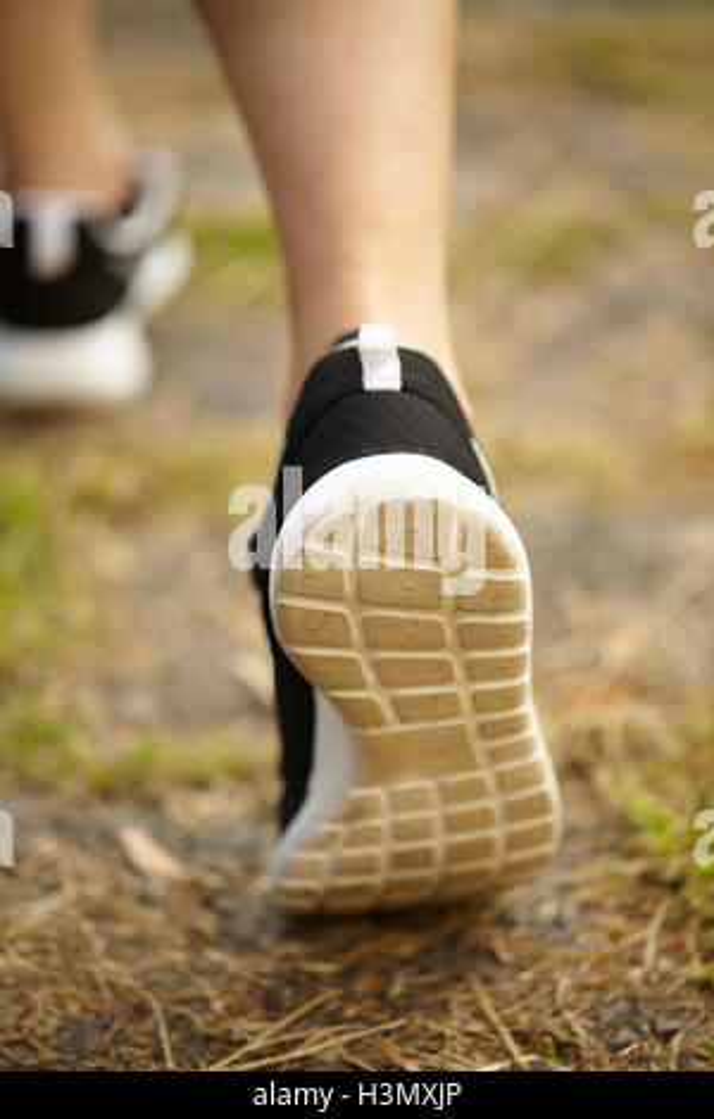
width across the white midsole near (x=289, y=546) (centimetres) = 8.6
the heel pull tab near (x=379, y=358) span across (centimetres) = 1.2
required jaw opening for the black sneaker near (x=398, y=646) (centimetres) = 8.1
